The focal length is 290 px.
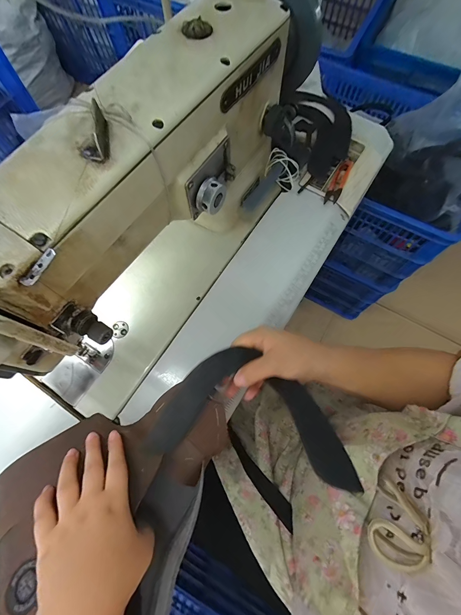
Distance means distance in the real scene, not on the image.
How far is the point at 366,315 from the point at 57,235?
115.0 centimetres

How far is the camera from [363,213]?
2.250 ft

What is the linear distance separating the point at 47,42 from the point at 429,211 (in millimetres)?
1634

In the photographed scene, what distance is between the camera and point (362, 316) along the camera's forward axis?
1.147 meters

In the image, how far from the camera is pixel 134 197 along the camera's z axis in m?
0.248

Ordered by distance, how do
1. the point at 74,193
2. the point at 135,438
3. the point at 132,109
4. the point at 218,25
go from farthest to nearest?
the point at 135,438, the point at 218,25, the point at 132,109, the point at 74,193

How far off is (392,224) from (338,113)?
0.280 metres

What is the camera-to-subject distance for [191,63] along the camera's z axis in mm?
256

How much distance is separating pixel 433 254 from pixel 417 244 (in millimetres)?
43

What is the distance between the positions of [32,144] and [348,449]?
386 mm

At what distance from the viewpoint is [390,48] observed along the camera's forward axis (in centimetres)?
95.2

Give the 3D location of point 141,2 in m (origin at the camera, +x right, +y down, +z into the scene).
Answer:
(-0.326, -1.112, 1.044)

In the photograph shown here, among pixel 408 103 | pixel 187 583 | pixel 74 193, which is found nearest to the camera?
pixel 74 193

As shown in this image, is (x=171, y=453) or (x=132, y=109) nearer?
(x=132, y=109)

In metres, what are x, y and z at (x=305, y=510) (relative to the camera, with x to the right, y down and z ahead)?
(0.084, 0.229, 0.322)

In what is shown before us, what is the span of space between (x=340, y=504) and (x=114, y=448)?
9.23 inches

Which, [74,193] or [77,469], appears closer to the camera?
[74,193]

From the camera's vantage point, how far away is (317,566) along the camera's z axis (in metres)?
0.256

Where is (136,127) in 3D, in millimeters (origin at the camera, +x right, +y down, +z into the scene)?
(-77, -146, 233)

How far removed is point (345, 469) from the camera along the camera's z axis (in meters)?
0.270

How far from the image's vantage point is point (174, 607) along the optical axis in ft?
1.997

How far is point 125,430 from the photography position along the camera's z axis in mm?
351

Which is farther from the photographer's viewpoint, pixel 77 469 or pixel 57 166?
pixel 77 469
